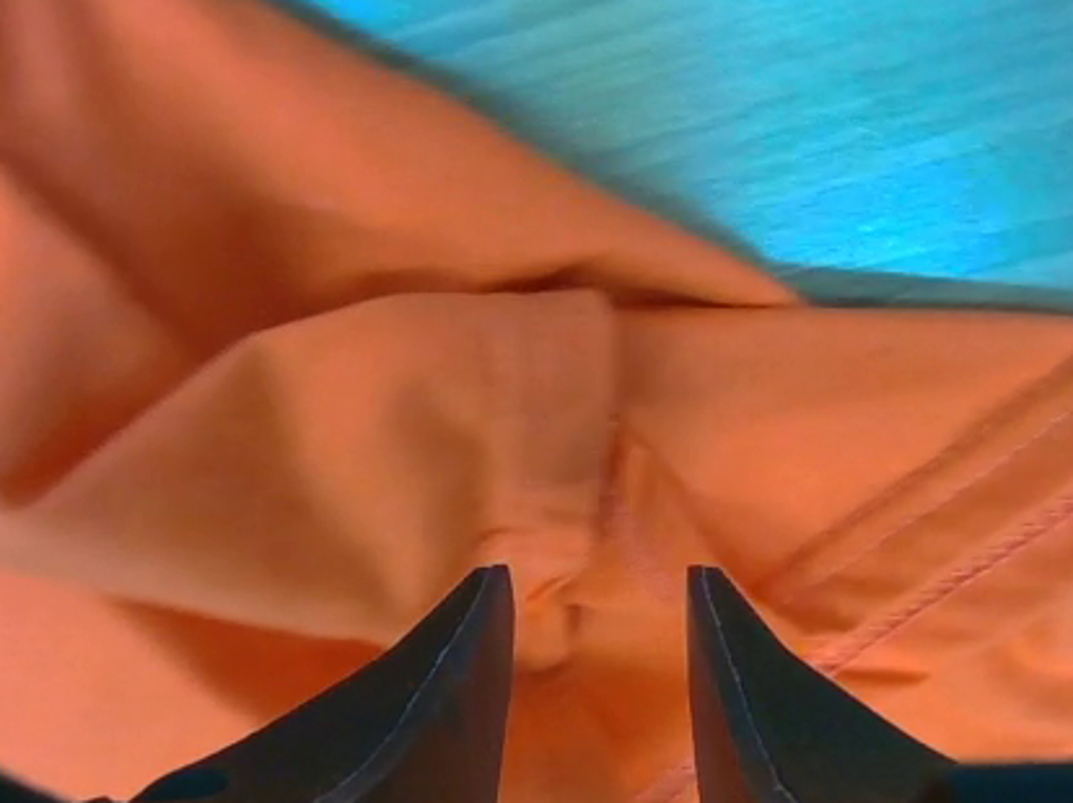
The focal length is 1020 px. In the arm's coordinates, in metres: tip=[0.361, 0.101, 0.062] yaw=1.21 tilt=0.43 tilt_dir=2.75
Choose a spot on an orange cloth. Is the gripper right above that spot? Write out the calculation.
Orange cloth: pixel (206, 338)
Where the gripper would land: (598, 514)
Offset right in the picture ≈ -0.059 m
Offset up in the picture ≈ 0.033 m
Picture right, in the arm's axes = (cos(yaw), sin(yaw)) = (cos(1.21), sin(1.21)) = (0.353, 0.936)
Picture up, in the arm's axes = (-sin(yaw), cos(yaw)) = (-0.936, 0.353)
Move = offset right · picture right + offset up · picture up = -0.059 · (0.353, 0.936) + 0.033 · (-0.936, 0.353) = (-0.052, -0.044) m
Target = tip + move = (0.361, 0.101) + (-0.052, -0.044) = (0.309, 0.057) m
Distance to move = √((-0.052)² + (-0.044)²) = 0.068 m
Lined up (within 0.02 m)? 0.068 ≥ 0.02, so no
